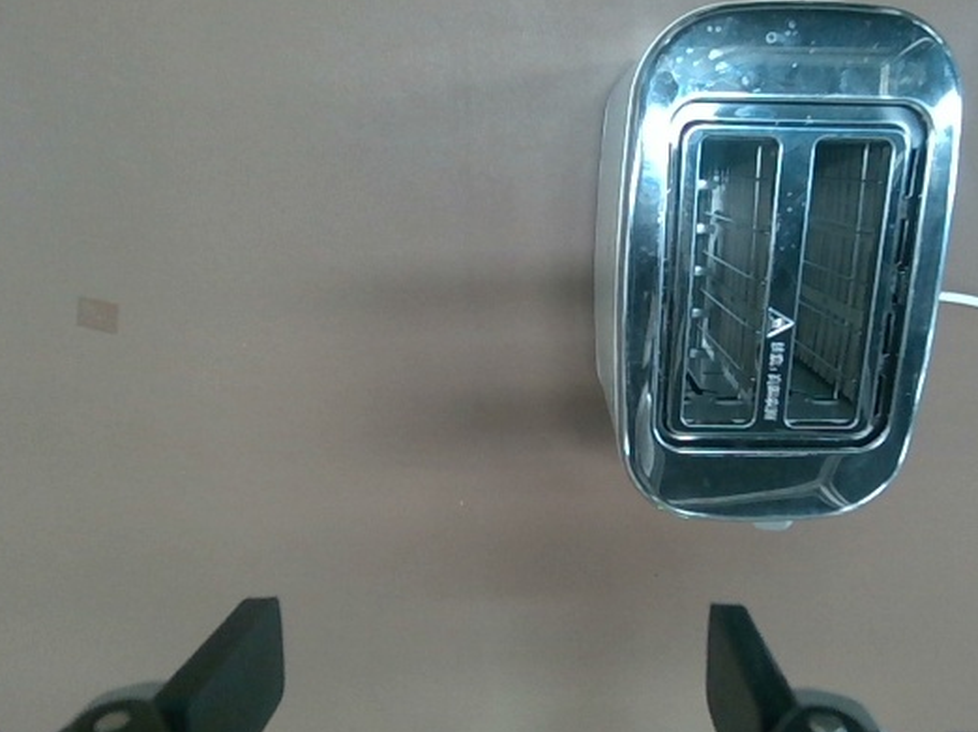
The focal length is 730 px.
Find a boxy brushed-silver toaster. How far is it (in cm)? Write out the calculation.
Pixel: (780, 263)
Endpoints: (748, 519), (792, 0)
Size in pixels = sqrt((792 - 748)**2 + (519 - 0)**2) = 521 px
Physical size ~ 24.7 cm
Depth = focal length * physical size / size in pixels = 730 * 24.7 / 521 = 34.6 cm
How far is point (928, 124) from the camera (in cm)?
32.2
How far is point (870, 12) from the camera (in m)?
0.314
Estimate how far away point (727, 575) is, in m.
0.590
